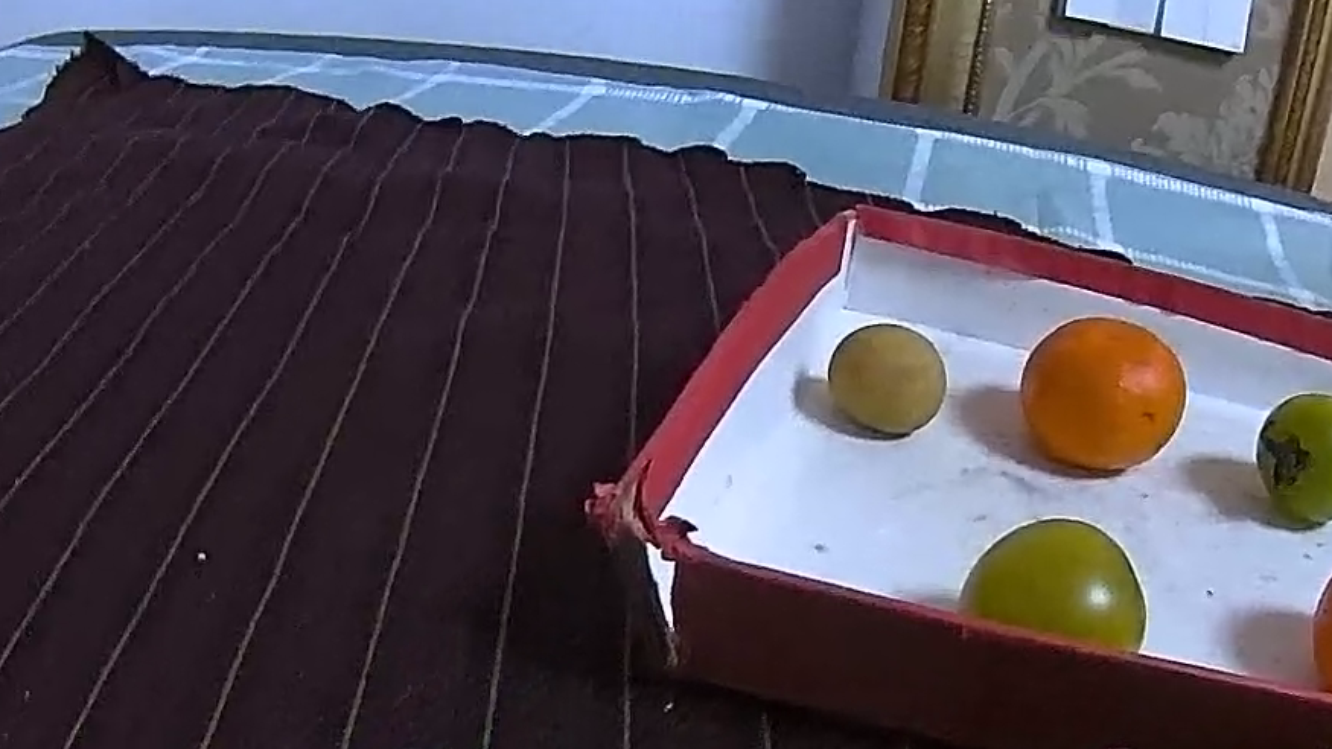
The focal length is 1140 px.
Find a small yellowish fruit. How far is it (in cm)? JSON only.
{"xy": [888, 379], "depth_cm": 27.8}
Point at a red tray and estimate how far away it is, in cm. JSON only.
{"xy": [1086, 714], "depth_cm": 18.3}
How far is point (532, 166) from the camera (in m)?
0.45
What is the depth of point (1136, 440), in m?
0.28
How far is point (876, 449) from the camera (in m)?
0.28
